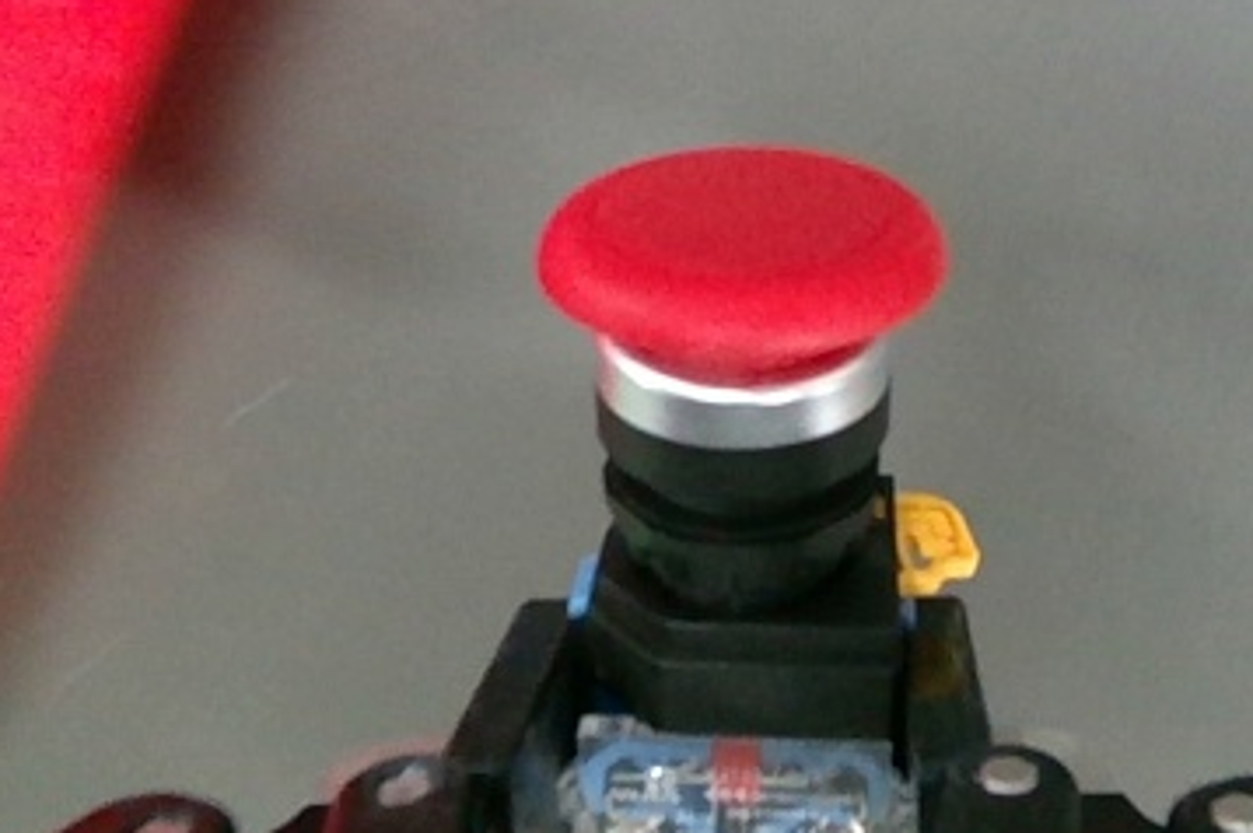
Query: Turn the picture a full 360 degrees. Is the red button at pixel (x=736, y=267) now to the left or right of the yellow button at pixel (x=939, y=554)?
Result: Left.
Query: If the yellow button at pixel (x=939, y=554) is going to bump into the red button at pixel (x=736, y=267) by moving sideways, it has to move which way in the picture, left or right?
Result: Left.
